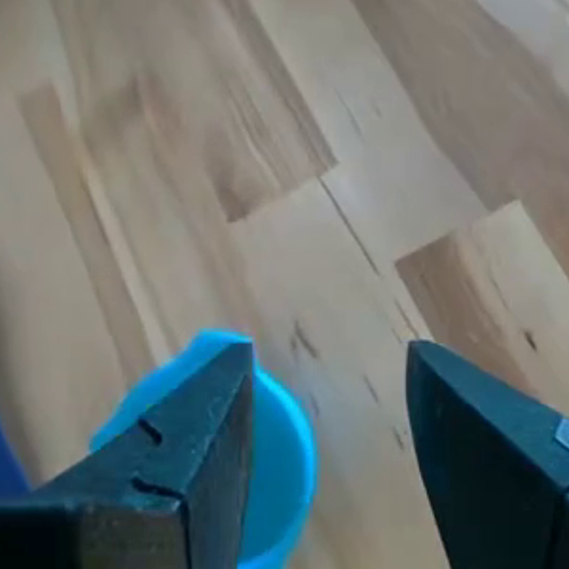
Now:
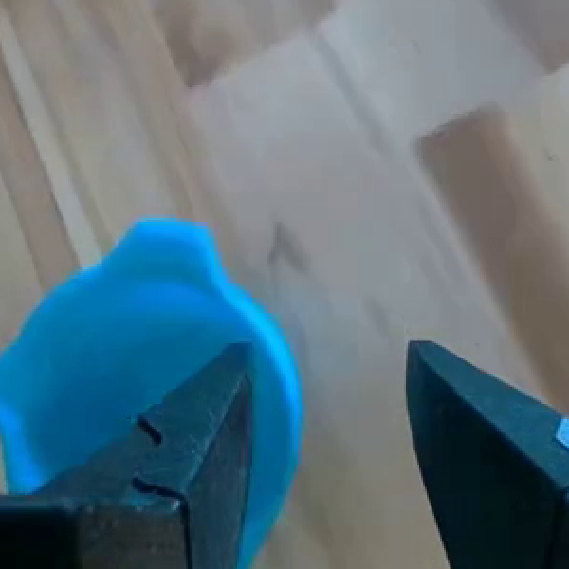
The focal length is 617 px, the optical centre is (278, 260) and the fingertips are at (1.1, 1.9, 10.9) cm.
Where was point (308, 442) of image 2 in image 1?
[324, 488]
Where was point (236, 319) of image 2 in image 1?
[270, 399]
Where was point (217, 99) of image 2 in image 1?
[251, 231]
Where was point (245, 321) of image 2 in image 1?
[276, 400]
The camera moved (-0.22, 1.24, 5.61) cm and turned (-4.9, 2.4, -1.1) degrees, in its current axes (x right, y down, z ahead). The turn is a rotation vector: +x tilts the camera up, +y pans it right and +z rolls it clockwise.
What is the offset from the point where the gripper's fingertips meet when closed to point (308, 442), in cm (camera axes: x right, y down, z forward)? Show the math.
Same point in image 1: (324, 488)
Lens distortion: small
Without the rotation = (324, 488) rotated by (4.9, -2.4, 1.1) degrees = (293, 430)
Disparity in x = 293 - 308 = -15 px
Pixels from centre = 293 - 278 = 15 px
Depth = (focal length · move right - pixels from centre · move ahead) / disparity = (617 · (-0.22) - 15 · 5.61) / (-15) = (-135.74 - 84.15) / (-15) = -219.89 / (-15) = 14.7 cm
Right of the camera = (x - centre x) · depth / focal length = (308 - 278) · 14.7 / 617 = 0.7 cm
Down from the camera = (y - centre y) · depth / focal length = (442 - 260) · 14.7 / 617 = 4.3 cm
Offset = (right, down, depth) - fingertips = (0.7, 4.3, 14.7) - (1.1, 1.9, 10.9) = (-0.4, 2.4, 3.8) cm
Between the fingers? no
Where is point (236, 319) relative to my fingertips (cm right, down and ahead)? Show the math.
Same point in image 1: (270, 399)
Lens distortion: small
Without the rotation = (270, 399) rotated by (4.9, -2.4, 1.1) degrees = (242, 344)
Disparity in y = 344 - 319 = 25 px
Pixels from centre = 344 - 260 = 84 px
Depth = (focal length · move down - pixels from centre · move ahead) / disparity = (617 · 1.24 - 84 · 5.61) / 25 = (765.08 - 471.24) / 25 = 293.84 / 25 = 11.8 cm
Right of the camera = (x - centre x) · depth / focal length = (236 - 278) · 11.8 / 617 = -0.8 cm
Down from the camera = (y - centre y) · depth / focal length = (319 - 260) · 11.8 / 617 = 1.1 cm
Offset = (right, down, depth) - fingertips = (-0.8, 1.1, 11.8) - (1.1, 1.9, 10.9) = (-1.9, -0.8, 0.9) cm
Between the fingers? maybe
